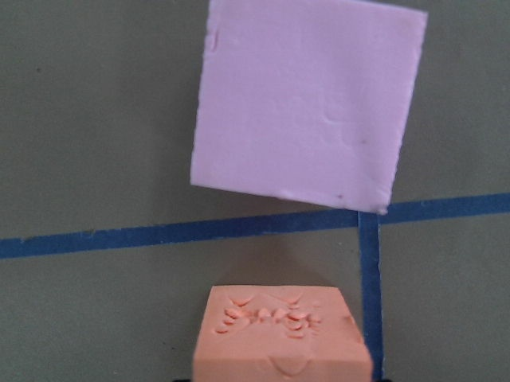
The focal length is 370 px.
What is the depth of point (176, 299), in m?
0.181
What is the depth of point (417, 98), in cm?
16.5
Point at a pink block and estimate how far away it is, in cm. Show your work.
Position in the image: (307, 104)
Opposite edges: (201, 81), (408, 114)
Span in pixels = √((408 - 201)² + (114 - 81)²) = 210 px
Actual span ≈ 6.1 cm
Depth = focal length × actual span / span in pixels = 370 × 6.1 / 210 = 10.7 cm
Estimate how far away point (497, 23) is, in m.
0.160
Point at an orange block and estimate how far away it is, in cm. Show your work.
Position in the image: (283, 335)
Opposite edges: (199, 333), (361, 333)
Span in pixels = 361 - 199 = 162 px
Actual span ≈ 5.7 cm
Depth = focal length × actual span / span in pixels = 370 × 5.7 / 162 = 13.0 cm
